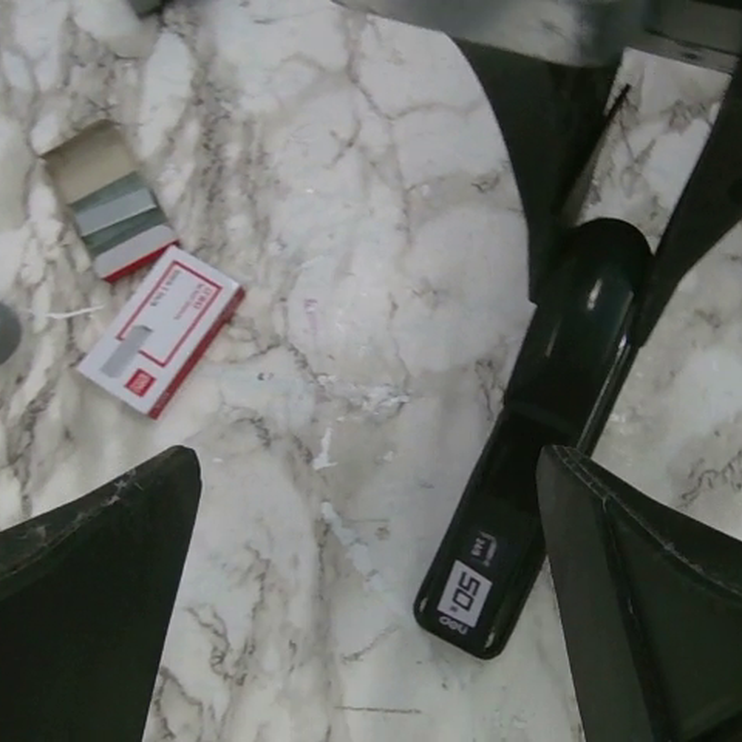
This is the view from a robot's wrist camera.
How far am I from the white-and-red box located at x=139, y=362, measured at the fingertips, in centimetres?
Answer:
About 17.0 centimetres
